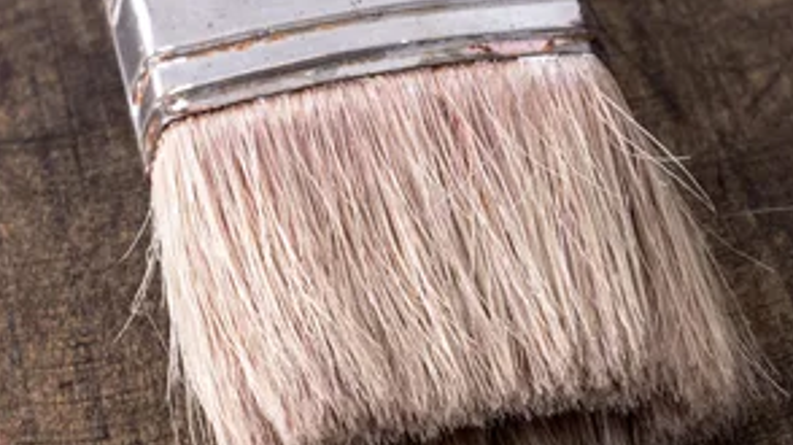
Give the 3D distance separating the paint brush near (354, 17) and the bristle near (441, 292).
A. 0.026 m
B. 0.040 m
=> B
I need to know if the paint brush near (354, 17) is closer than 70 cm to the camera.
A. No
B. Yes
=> B
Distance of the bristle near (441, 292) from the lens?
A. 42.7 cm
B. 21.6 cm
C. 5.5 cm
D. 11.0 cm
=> A
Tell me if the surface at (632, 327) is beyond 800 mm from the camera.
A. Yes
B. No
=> B
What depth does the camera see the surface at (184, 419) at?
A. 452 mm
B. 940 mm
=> A
